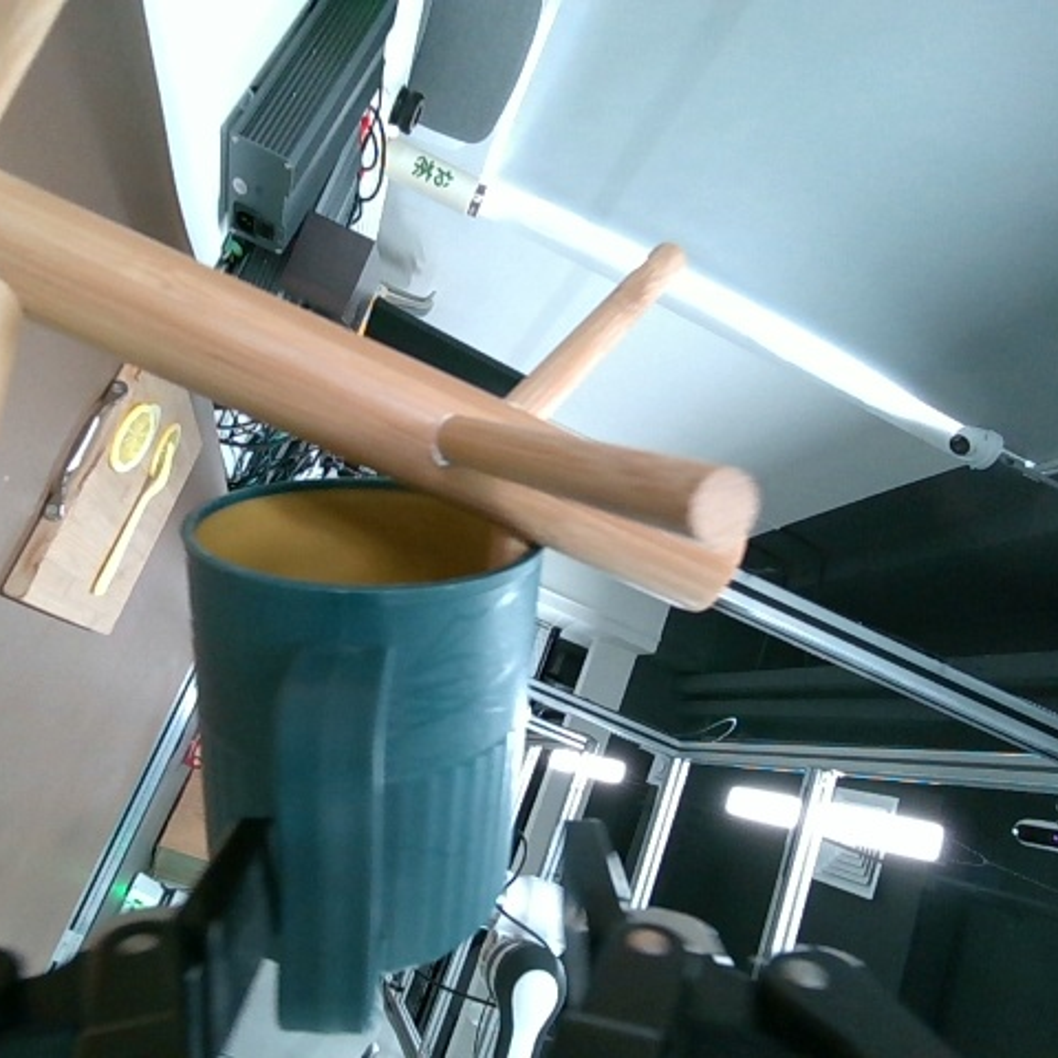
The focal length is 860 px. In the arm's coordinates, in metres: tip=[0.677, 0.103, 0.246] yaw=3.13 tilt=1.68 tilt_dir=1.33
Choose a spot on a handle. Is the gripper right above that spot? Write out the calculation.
Handle: at (325, 818)
Going straight down, the gripper lands at: (262, 805)
Offset right in the picture ~ 0.010 m
Offset up in the picture ~ 0.009 m
Picture right, in the arm's axes = (cos(yaw), sin(yaw)) = (cos(3.13), sin(3.13)) = (-1.000, 0.012)
Picture up, in the arm's axes = (-sin(yaw), cos(yaw)) = (-0.012, -1.000)
Move = offset right * picture right + offset up * picture up = 0.010 * (-1.000, 0.012) + 0.009 * (-0.012, -1.000) = (-0.010, -0.009) m
Target = tip + move = (0.677, 0.103) + (-0.010, -0.009) = (0.667, 0.094) m
Length of the move = sqrt((-0.010)**2 + (-0.009)**2) = 0.013 m
Lined up (within 0.02 m)? 0.013 < 0.02, so yes
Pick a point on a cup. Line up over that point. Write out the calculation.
Cup: at (358, 728)
Going straight down, the gripper lands at: (262, 805)
Offset right in the picture ~ 0.026 m
Offset up in the picture ~ 0.003 m
Picture right, in the arm's axes = (cos(yaw), sin(yaw)) = (cos(3.13), sin(3.13)) = (-1.000, 0.012)
Picture up, in the arm's axes = (-sin(yaw), cos(yaw)) = (-0.012, -1.000)
Move = offset right * picture right + offset up * picture up = 0.026 * (-1.000, 0.012) + 0.003 * (-0.012, -1.000) = (-0.026, -0.003) m
Target = tip + move = (0.677, 0.103) + (-0.026, -0.003) = (0.651, 0.100) m
Length of the move = sqrt((-0.026)**2 + (-0.003)**2) = 0.026 m
Lined up before moving (within 0.02 m)? 0.026 >= 0.02, so no
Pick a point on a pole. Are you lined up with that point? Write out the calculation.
Pole: at (203, 289)
Going straight down, the gripper lands at: (262, 805)
Offset right in the picture ~ 0.078 m (as if seen from straight overhead; perspective puts the point's pixel left of the landing spot)
Offset up in the picture ~ -0.036 m (as if seen from straight overhead; perspective puts the point's pixel above the landing spot)
Picture right, in the arm's axes = (cos(yaw), sin(yaw)) = (cos(3.13), sin(3.13)) = (-1.000, 0.012)
Picture up, in the arm's axes = (-sin(yaw), cos(yaw)) = (-0.012, -1.000)
Move = offset right * picture right + offset up * picture up = 0.078 * (-1.000, 0.012) + (-0.036) * (-0.012, -1.000) = (-0.078, 0.037) m
Target = tip + move = (0.677, 0.103) + (-0.078, 0.037) = (0.599, 0.140) m
Length of the move = sqrt((-0.078)**2 + 0.037**2) = 0.086 m
Lined up (within 0.02 m)? 0.086 >= 0.02, so no
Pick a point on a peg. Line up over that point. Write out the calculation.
Peg: at (589, 468)
Going straight down, the gripper lands at: (262, 805)
Offset right in the picture ~ 0.084 m
Offset up in the picture ~ 0.000 m
Picture right, in the arm's axes = (cos(yaw), sin(yaw)) = (cos(3.13), sin(3.13)) = (-1.000, 0.012)
Picture up, in the arm's axes = (-sin(yaw), cos(yaw)) = (-0.012, -1.000)
Move = offset right * picture right + offset up * picture up = 0.084 * (-1.000, 0.012) + 0.000 * (-0.012, -1.000) = (-0.084, 0.001) m
Target = tip + move = (0.677, 0.103) + (-0.084, 0.001) = (0.593, 0.104) m
Length of the move = sqrt((-0.084)**2 + 0.001**2) = 0.084 m
Lined up before moving (within 0.02 m)? 0.084 >= 0.02, so no
